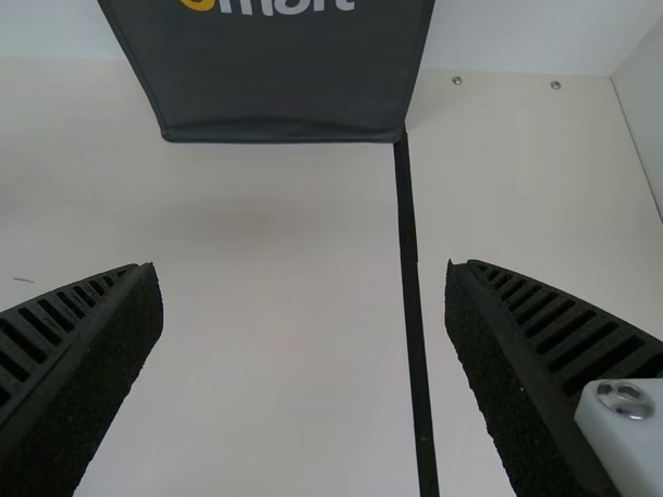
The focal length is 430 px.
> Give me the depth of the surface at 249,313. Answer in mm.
Estimated at 438 millimetres.
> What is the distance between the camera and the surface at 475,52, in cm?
Close to 57 centimetres.
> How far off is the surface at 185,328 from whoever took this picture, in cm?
43 centimetres, roughly.
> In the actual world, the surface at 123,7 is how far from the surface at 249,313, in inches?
It comes to 12 inches.
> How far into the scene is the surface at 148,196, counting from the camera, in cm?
The surface at 148,196 sits about 49 centimetres away.
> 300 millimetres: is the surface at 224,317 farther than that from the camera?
yep
